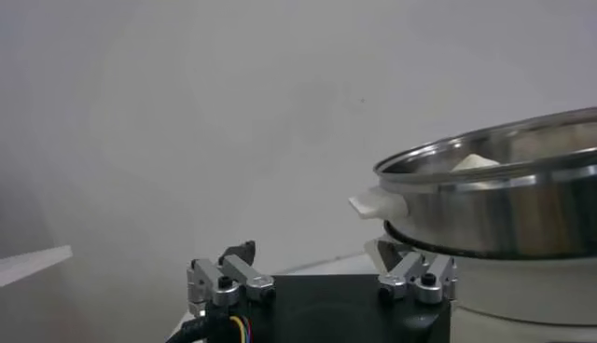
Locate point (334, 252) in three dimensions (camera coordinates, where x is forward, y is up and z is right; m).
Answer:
(0.691, -0.175, 0.074)

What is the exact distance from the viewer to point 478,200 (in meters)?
0.23

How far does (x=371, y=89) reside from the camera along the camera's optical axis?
2.098 ft

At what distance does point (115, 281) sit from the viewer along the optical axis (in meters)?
0.71

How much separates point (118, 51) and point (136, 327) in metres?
0.62

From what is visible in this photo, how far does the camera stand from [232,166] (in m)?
0.66

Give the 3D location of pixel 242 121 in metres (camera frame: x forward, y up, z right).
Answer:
(0.650, 0.112, -0.126)

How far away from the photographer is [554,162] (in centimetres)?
20.3

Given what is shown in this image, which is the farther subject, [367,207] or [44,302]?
[44,302]

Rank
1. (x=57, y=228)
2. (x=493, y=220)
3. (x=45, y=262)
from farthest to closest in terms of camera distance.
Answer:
(x=57, y=228) > (x=45, y=262) > (x=493, y=220)

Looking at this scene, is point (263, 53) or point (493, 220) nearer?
point (493, 220)

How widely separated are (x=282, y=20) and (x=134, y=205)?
509mm

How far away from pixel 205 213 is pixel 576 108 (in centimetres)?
82.7

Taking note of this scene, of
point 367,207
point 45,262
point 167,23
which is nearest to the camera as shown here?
point 367,207

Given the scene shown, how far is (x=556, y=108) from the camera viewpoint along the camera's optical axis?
640 mm

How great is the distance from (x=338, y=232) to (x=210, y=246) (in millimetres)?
289

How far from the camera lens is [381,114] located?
0.65m

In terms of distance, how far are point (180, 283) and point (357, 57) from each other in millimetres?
637

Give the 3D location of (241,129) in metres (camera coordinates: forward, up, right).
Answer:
(0.653, 0.096, -0.128)

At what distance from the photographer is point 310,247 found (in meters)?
0.69

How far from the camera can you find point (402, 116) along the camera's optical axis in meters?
0.65

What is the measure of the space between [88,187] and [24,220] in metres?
0.17
